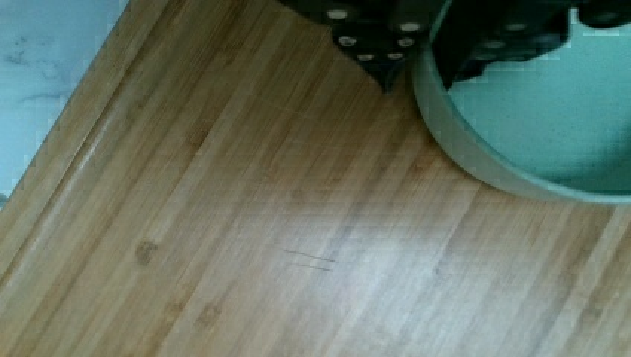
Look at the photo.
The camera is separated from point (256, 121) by 19.5 centimetres.
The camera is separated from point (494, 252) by 18.7 centimetres.
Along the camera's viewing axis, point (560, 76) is 18.6 centimetres out.
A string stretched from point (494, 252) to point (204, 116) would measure 13.3 centimetres.
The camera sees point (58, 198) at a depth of 19.4 centimetres.
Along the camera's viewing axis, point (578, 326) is 18.3 centimetres out.
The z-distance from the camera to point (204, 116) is 19.5 centimetres.
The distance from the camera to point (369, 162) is 19.2 centimetres.
